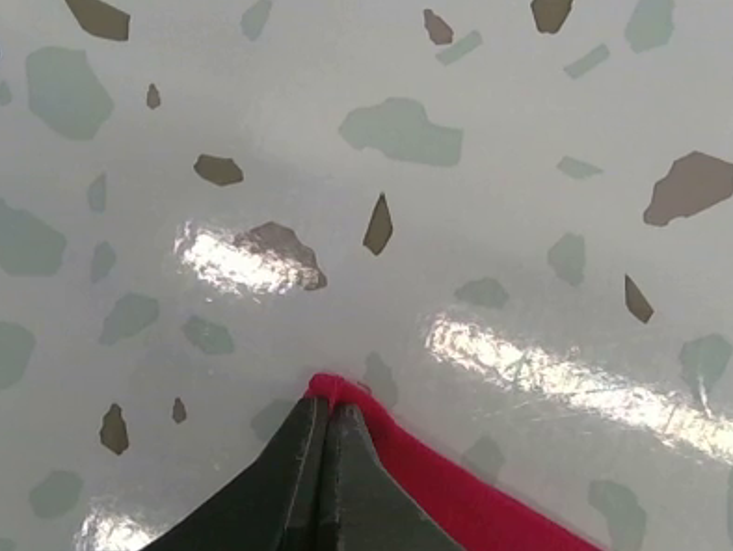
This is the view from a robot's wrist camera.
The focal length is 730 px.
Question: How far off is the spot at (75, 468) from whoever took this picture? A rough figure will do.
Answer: That's 6 in.

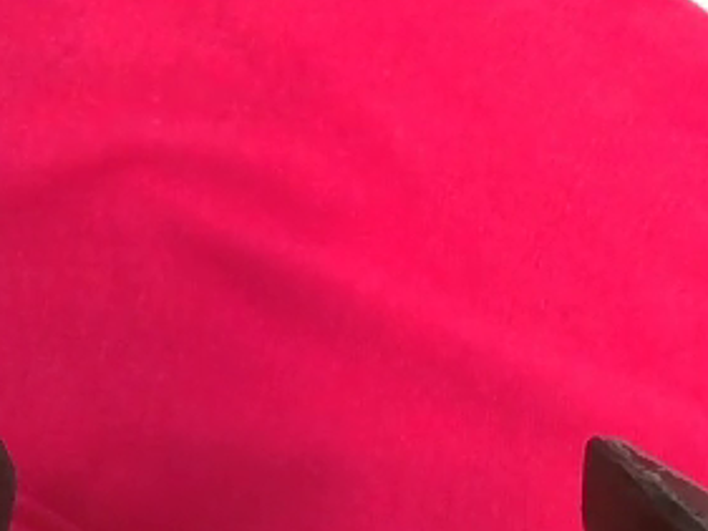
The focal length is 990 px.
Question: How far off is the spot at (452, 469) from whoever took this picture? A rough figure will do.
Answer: That's 9 in.

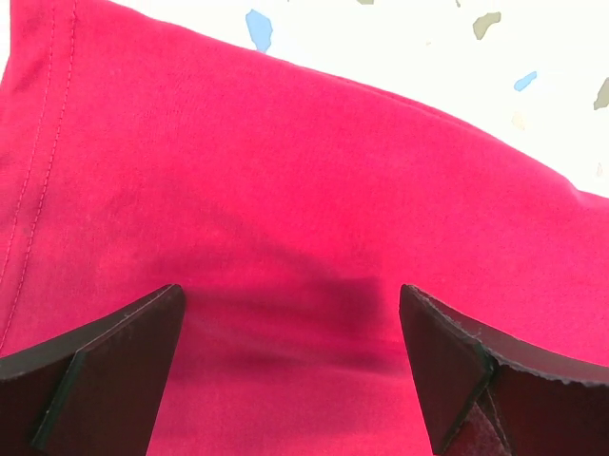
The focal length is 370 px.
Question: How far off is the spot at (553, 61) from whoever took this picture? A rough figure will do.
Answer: That's 7 in.

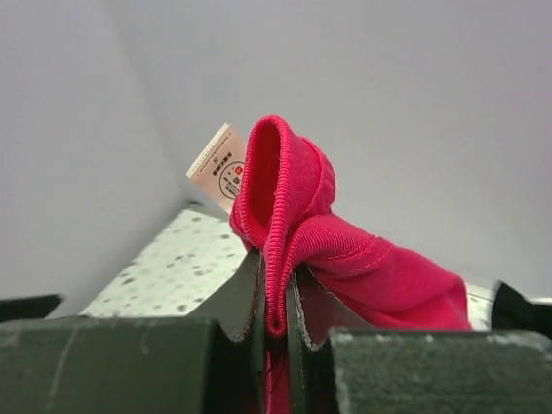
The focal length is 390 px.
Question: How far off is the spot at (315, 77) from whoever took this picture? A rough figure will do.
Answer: That's 24 in.

